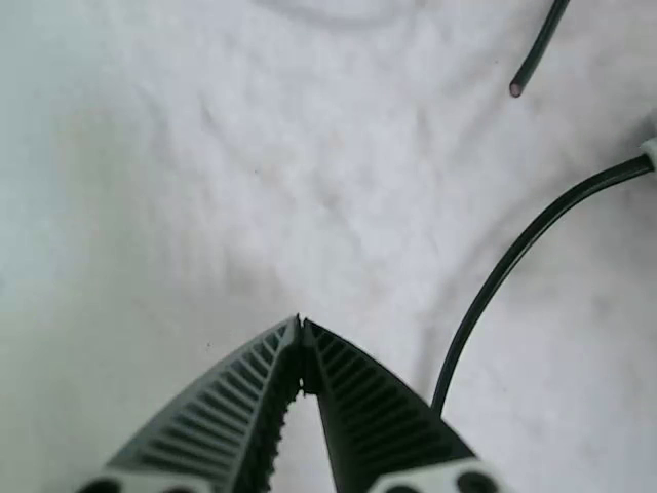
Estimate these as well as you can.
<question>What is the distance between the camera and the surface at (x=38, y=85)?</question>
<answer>7.2 inches</answer>
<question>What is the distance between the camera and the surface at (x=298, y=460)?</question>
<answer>6.2 inches</answer>
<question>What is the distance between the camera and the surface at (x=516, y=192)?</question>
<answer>5.7 inches</answer>
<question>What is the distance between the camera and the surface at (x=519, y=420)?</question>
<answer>5.7 inches</answer>
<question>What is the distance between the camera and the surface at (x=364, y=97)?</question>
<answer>6.1 inches</answer>
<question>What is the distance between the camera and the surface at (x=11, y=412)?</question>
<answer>7.2 inches</answer>
